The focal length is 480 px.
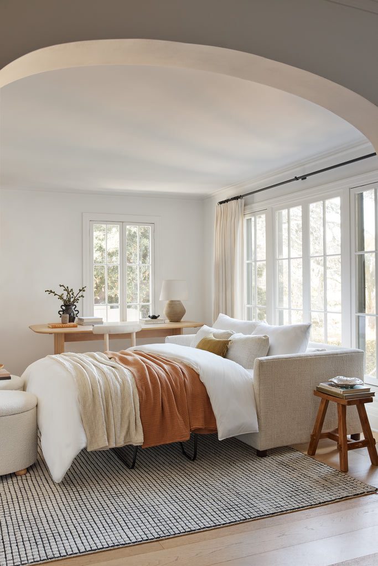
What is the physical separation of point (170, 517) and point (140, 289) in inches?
184

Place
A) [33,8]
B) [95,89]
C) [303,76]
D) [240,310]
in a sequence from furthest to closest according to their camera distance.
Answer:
1. [240,310]
2. [95,89]
3. [303,76]
4. [33,8]

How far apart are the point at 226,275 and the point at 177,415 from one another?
10.8ft

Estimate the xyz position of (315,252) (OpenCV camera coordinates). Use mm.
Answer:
(1325, -317, 5051)

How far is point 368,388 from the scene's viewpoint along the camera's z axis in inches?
134

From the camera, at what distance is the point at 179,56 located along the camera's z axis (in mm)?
1928

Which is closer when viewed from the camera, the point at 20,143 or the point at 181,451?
the point at 181,451

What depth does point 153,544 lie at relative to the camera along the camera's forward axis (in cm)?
238

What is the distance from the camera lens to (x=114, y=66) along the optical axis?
9.32ft

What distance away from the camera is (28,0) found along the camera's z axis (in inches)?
64.1

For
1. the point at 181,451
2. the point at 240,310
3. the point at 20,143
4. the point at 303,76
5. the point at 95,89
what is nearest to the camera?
the point at 303,76

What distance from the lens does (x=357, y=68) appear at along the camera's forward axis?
6.91 ft

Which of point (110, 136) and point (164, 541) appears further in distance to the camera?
point (110, 136)

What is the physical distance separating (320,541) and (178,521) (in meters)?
0.74

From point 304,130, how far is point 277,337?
1.81 m

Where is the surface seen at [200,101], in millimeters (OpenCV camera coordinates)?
(83, -1300, 3449)

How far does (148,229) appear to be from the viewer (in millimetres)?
7191

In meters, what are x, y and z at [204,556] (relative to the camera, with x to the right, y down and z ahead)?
(0.07, 1.29, 2.26)

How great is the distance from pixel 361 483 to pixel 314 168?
316cm

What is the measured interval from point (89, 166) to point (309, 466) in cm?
376

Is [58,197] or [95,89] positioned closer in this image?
[95,89]

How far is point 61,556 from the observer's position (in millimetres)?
2262

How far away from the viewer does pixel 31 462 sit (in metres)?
3.29
